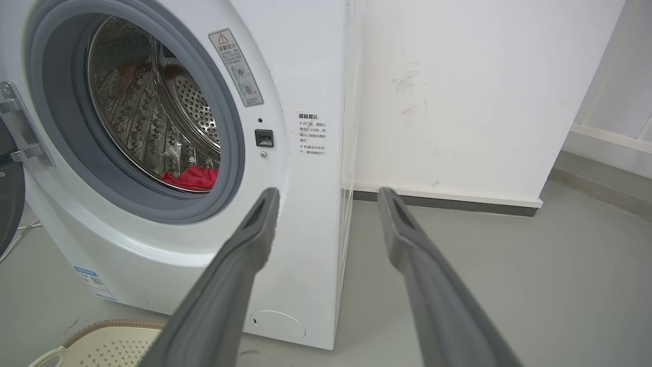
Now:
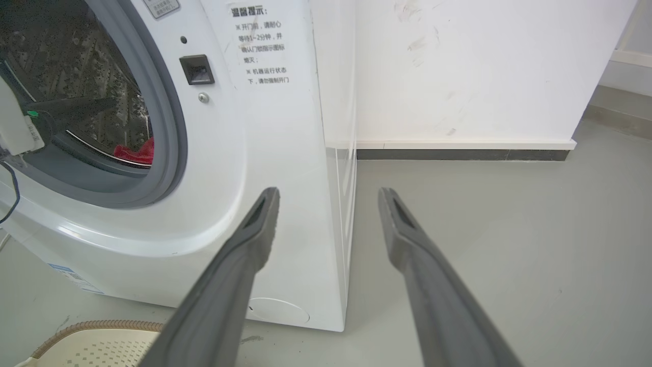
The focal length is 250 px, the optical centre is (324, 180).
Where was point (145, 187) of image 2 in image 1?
[196, 208]
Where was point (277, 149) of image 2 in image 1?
[308, 192]
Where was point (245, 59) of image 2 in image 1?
[301, 139]
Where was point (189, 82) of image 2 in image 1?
[257, 144]
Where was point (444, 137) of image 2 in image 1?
[430, 187]
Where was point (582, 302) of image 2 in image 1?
[539, 340]
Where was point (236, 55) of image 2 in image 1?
[295, 137]
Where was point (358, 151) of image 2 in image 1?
[355, 192]
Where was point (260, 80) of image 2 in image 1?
[307, 152]
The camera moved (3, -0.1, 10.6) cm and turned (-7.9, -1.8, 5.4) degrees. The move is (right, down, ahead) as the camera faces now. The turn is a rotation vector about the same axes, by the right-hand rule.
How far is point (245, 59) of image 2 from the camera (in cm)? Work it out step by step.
Same point in image 1: (301, 139)
Lens distortion: small
Without the rotation = (301, 139) rotated by (7.9, 1.8, -5.4) degrees = (303, 105)
Disparity in x = 303 - 245 = 58 px
Pixels from centre = 303 - 324 = -21 px
Depth = (focal length * move right - pixels from centre * move ahead) / disparity = (250 * 3 - (-21) * 10.6) / 58 = (750 - (-222.6)) / 58 = 972.6 / 58 = 16.8 cm
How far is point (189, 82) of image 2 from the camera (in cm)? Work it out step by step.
Same point in image 1: (257, 144)
Lens distortion: small
Without the rotation = (257, 144) rotated by (7.9, 1.8, -5.4) degrees = (259, 115)
Disparity in x = 259 - 189 = 70 px
Pixels from centre = 259 - 324 = -65 px
Depth = (focal length * move right - pixels from centre * move ahead) / disparity = (250 * 3 - (-65) * 10.6) / 70 = (750 - (-689)) / 70 = 1439 / 70 = 20.6 cm
